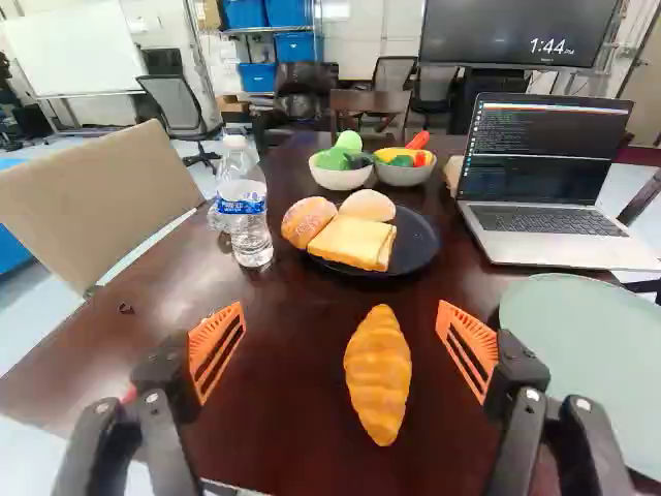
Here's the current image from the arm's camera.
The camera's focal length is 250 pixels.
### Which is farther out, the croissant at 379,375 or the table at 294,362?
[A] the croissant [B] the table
B

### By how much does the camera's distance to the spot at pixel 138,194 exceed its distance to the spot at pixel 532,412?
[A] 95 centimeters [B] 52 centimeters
B

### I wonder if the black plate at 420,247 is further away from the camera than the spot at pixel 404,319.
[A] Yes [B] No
A

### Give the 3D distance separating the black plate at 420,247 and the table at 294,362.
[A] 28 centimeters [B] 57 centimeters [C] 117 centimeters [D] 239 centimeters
A

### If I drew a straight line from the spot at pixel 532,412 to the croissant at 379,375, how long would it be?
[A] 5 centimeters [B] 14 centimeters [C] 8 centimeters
B

